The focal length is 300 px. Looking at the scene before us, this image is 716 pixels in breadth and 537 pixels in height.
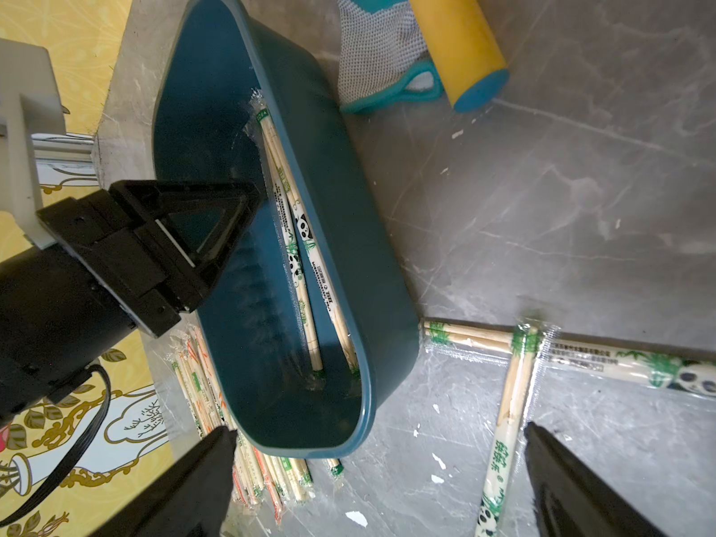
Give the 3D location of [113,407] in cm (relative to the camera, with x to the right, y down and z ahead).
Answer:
(-47.2, 25.0, 59.3)

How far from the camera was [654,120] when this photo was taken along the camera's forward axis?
0.107 m

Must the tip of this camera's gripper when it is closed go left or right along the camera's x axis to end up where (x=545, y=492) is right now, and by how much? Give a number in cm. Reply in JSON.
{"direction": "right", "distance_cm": 4.7}

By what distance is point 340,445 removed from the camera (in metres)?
0.146

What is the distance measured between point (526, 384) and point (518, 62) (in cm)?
14.1

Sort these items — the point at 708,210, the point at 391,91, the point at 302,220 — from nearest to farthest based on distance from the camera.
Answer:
the point at 708,210, the point at 391,91, the point at 302,220

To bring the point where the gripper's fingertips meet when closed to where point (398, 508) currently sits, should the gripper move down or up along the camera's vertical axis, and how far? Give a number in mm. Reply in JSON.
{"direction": "down", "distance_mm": 117}

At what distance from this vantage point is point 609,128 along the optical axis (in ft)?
0.379

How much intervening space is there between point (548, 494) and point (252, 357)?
0.206 metres

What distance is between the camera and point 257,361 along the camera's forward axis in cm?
23.8

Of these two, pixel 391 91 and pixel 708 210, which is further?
pixel 391 91

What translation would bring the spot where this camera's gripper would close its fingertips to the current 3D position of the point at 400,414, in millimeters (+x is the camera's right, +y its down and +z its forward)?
(26, 43, 112)

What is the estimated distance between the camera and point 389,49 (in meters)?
0.168

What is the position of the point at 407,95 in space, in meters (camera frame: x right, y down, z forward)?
(0.027, -0.087, 0.162)

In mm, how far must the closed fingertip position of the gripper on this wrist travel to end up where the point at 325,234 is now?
75

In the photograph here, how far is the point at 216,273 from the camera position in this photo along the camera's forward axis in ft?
0.565

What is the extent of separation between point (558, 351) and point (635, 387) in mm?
29

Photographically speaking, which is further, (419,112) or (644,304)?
(419,112)

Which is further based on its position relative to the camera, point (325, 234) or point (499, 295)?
point (499, 295)

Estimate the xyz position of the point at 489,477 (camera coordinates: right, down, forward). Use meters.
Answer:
(0.075, 0.111, 0.169)

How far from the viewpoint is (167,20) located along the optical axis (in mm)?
330

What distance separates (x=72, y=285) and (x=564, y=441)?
0.241 meters

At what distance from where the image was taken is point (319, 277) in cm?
21.5

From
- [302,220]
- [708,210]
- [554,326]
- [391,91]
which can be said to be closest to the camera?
[708,210]

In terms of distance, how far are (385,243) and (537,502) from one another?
128 mm

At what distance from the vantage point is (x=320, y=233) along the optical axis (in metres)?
0.129

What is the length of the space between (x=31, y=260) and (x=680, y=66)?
0.874ft
